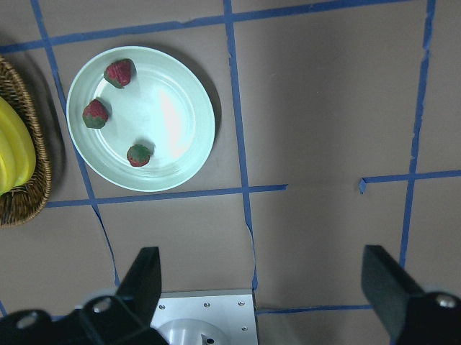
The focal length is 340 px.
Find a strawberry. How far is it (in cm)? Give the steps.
Location: (117, 73)
Opposite edges: (118, 60), (118, 88)
Size in the image = 88 - 60 = 28 px
Real size ~ 3.3 cm
Distance from the camera = focal length * real size / size in the image = 340 * 3.3 / 28 = 40.1 cm
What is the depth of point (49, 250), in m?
0.565
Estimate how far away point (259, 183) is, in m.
0.494
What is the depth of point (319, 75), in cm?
43.0
